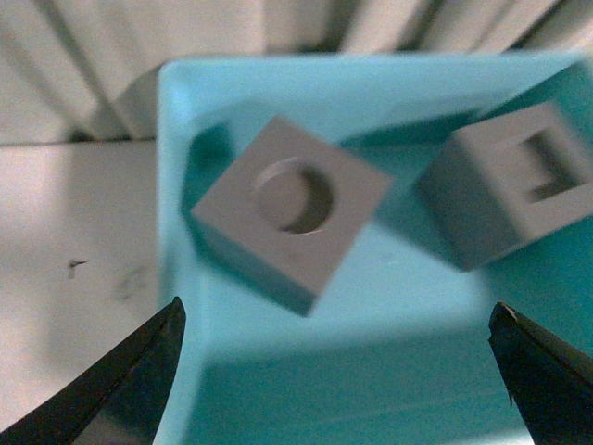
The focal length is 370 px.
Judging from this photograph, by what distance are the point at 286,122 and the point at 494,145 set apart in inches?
5.75

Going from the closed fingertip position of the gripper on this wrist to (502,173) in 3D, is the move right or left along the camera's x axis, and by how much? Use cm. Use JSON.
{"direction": "right", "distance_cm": 13.0}

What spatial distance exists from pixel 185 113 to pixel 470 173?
0.20 metres

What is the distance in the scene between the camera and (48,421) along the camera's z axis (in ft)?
0.20

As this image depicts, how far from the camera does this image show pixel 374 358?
266mm

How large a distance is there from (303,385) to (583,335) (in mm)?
221

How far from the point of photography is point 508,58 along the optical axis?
27.0 cm

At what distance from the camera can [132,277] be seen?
0.912 feet

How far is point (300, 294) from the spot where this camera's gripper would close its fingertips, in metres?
0.12

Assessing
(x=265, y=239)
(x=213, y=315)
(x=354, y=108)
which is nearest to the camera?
(x=265, y=239)

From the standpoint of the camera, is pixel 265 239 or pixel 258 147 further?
pixel 258 147

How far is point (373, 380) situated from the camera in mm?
260

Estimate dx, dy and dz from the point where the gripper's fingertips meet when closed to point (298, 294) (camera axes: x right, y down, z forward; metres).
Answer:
(-0.007, 0.018, 0.117)

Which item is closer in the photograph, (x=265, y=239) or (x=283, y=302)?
(x=265, y=239)

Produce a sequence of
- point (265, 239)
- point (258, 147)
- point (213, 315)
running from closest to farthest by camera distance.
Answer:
point (265, 239), point (258, 147), point (213, 315)

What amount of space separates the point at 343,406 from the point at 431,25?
267 millimetres

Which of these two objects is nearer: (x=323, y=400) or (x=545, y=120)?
(x=323, y=400)

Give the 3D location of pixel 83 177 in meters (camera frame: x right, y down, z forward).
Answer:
(-0.177, -0.042, 0.307)

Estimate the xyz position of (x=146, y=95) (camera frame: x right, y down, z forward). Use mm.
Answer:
(-106, -94, 260)

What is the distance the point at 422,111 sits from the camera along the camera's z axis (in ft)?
1.02

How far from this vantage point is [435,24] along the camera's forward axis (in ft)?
0.82

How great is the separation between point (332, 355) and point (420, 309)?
3.13 inches

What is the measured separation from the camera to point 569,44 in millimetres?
273

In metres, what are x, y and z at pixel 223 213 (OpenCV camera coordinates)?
(-0.042, -0.008, 0.213)

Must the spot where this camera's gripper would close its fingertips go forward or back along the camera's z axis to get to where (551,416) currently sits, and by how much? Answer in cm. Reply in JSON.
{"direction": "back", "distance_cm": 2.4}

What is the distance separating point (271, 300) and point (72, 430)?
0.22 meters

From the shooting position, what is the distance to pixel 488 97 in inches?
12.13
